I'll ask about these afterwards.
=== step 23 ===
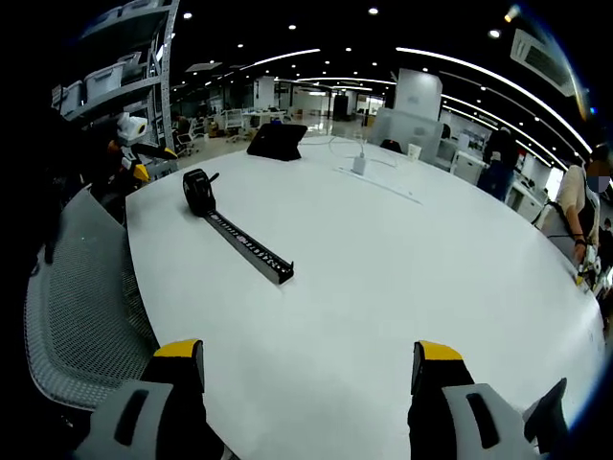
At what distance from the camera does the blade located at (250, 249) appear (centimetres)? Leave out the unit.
27.9
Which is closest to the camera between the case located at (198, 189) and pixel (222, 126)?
case located at (198, 189)
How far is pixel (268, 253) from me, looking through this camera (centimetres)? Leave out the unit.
27.3
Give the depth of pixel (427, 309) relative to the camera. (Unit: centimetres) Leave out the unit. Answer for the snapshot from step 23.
21.5
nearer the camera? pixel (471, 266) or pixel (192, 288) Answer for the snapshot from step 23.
pixel (192, 288)
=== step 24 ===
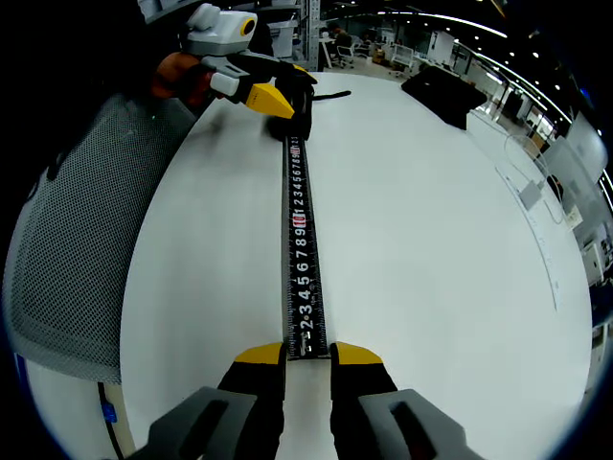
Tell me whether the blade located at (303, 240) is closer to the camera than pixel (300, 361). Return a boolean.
False
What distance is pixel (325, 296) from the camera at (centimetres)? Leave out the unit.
14.4
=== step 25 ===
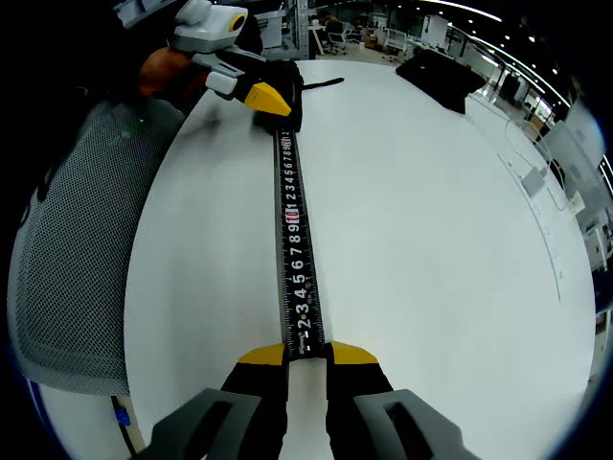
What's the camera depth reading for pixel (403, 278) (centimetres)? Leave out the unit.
14.6
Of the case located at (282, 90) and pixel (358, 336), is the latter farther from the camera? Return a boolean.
False
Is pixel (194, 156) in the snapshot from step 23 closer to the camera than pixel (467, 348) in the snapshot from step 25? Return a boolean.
False
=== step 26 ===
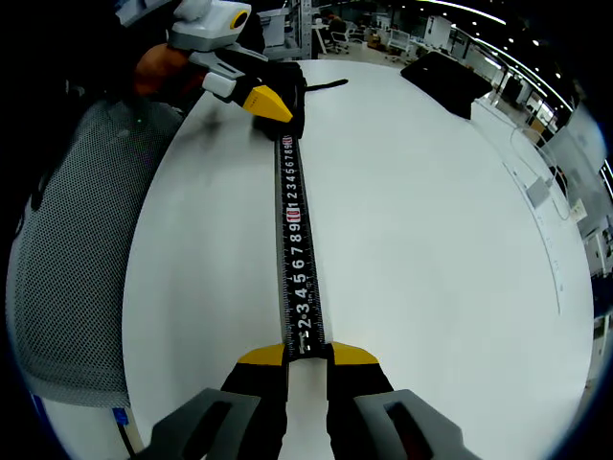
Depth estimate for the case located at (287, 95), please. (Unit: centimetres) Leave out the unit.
17.5
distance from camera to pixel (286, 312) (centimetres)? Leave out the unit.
11.4
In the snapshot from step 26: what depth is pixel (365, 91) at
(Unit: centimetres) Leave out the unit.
27.0
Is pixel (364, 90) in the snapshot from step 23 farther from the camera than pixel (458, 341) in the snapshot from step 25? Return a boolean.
True
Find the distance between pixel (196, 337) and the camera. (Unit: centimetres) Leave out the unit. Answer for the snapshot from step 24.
12.7
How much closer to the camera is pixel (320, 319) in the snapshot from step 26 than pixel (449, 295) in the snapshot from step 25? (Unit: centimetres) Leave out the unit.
2.4
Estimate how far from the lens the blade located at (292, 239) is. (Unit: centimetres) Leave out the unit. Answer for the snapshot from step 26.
13.6
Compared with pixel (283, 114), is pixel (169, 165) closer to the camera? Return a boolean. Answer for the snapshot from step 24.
False
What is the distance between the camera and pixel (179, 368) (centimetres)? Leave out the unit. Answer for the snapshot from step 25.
11.8
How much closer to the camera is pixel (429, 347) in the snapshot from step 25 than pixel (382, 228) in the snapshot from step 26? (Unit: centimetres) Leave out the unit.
4.0
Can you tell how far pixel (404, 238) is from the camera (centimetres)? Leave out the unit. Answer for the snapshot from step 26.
15.8
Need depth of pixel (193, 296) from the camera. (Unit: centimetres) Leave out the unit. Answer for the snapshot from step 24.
14.2
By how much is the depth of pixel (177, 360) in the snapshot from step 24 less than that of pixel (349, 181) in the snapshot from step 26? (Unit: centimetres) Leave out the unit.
6.7
